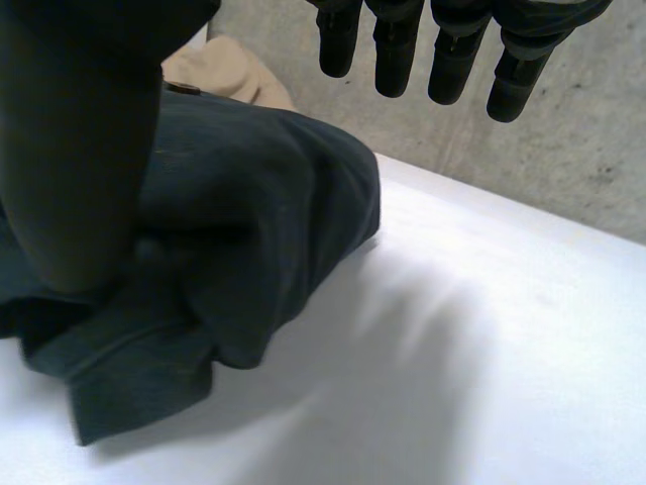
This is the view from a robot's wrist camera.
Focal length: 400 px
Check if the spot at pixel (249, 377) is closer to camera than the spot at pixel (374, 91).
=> Yep.
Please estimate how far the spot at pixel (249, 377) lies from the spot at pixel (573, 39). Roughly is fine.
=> 22 in.
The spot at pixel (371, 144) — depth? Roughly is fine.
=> 27 in.
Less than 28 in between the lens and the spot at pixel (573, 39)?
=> Yep.
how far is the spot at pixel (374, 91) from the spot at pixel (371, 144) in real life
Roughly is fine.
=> 3 in.
